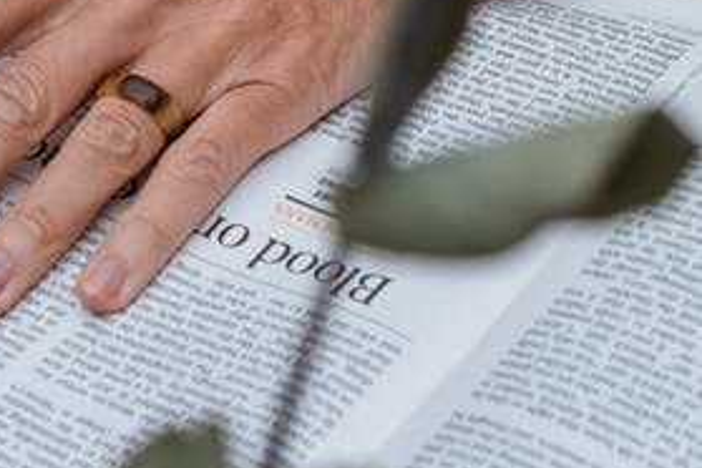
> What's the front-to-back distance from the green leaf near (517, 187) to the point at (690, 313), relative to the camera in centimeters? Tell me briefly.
26.0 cm more distance.
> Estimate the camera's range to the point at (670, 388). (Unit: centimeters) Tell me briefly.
Roughly 79.7 cm.
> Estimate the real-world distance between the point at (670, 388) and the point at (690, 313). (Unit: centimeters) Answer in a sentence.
It comes to 2.4 cm.
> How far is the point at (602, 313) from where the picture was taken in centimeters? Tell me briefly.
Depth: 81.6 cm.
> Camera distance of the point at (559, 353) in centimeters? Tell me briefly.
Close to 80.7 cm.
